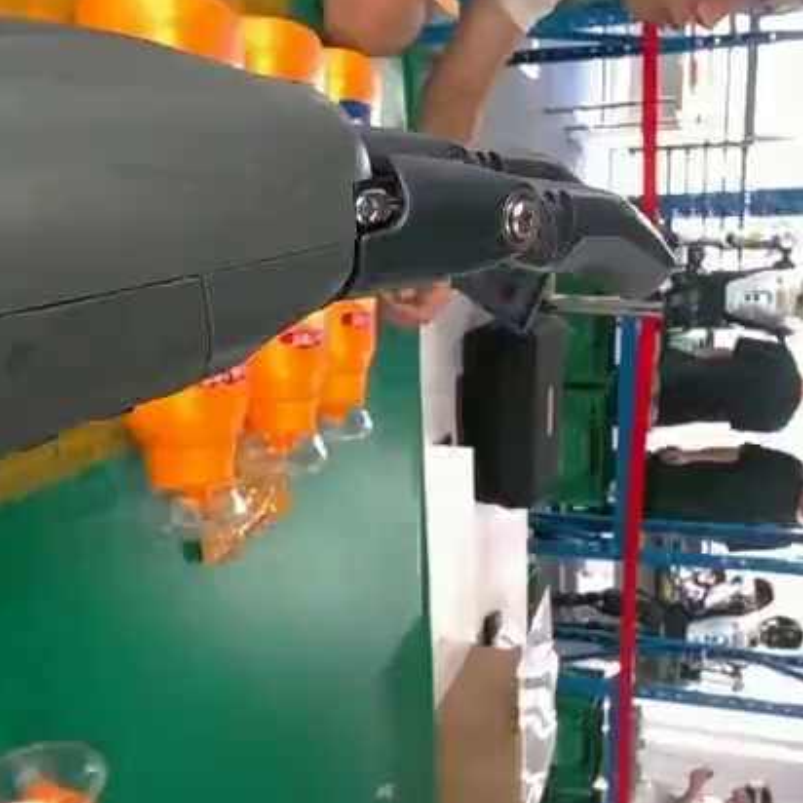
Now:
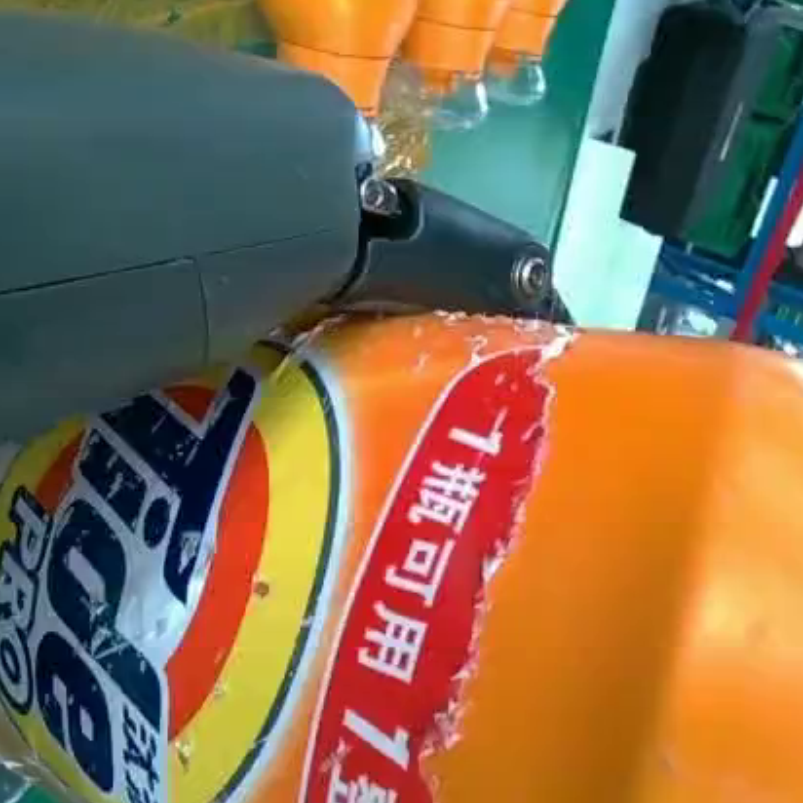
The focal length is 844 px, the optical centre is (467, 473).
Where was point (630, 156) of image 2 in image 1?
[470, 452]
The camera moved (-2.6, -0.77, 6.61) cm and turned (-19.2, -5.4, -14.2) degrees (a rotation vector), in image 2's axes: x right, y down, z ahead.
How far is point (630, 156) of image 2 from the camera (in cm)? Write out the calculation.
Same point in image 1: (470, 452)
Lens distortion: small
Corrected for the turn = (470, 452) rotated by (19.2, 5.4, 14.2) degrees = (595, 169)
Parallax in x = 595 − 630 = -35 px
Pixels from centre = 595 − 467 = 128 px
Depth = (focal length × move right − pixels from centre × move ahead) ÷ parallax = (844 × (-2.6) − 128 × 6.61) ÷ (-35) = (-2194.4 − 846.08) ÷ (-35) = -3040.48 ÷ (-35) = 86.9 cm
